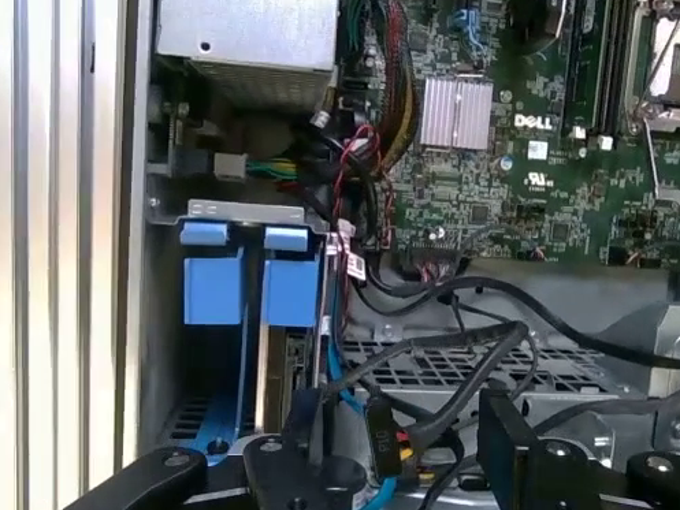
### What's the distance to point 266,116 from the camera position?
Point 266,116 appears at a camera distance of 0.330 metres.

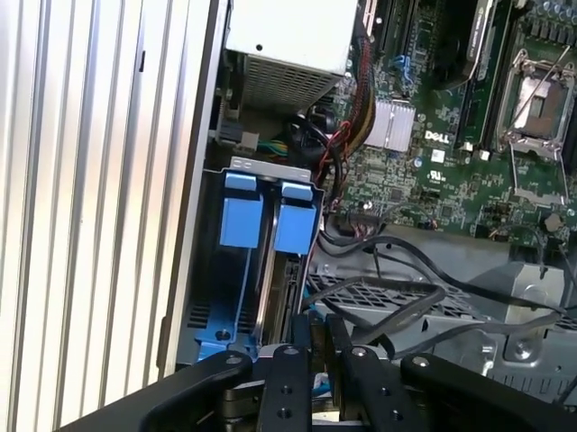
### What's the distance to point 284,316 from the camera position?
Point 284,316 appears at a camera distance of 0.213 metres.

